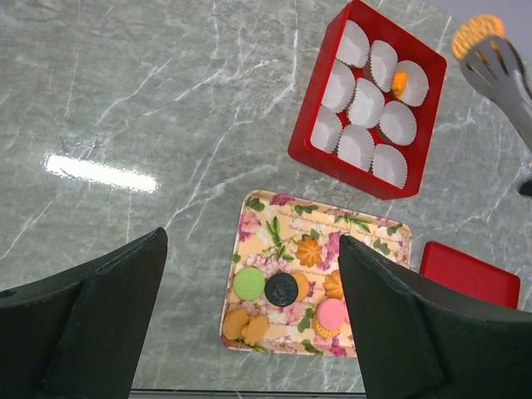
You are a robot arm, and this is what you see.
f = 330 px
Seen in this image, does the gripper lie right or left of the round green disc at (248, 282)? right
Lateral alignment with the floral rectangular tray at (276, 220): which direction should the gripper move? right
Would translating the black disc at (281, 290) in the image's +x direction increase its horizontal distance from the gripper? Return a boolean. true
With the black disc at (281, 290) as the fixed target, is the floral rectangular tray at (276, 220) moved down or up in the image? down
Which way in the image, up or down, should the robot move the round green disc at (248, 282) to put it at the floral rectangular tray at (276, 220)? up
